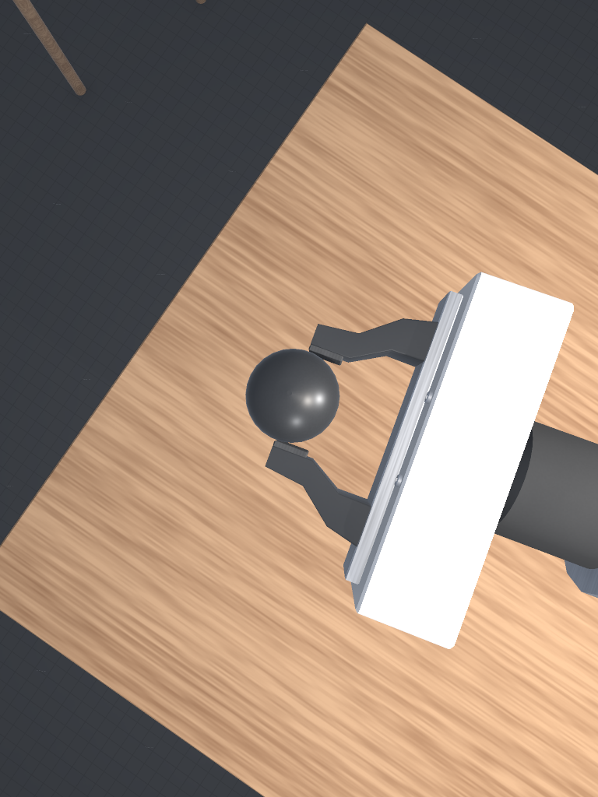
Query: Is the point at (476, 297) nearer than 10 centimetres to the camera or not?
Result: Nope
Query: Is the point at (244, 510) nearer than 70 centimetres to the camera or not?
Result: Yep
Query: Is the ball at (292, 395) nearer than 50 centimetres to the camera or not?
Result: Yep
Query: Is the point at (478, 120) nearer than 23 centimetres to the camera or not?
Result: Nope
Query: Is the point at (207, 236) nearer than 300 centimetres to the camera or not?
Result: Yep
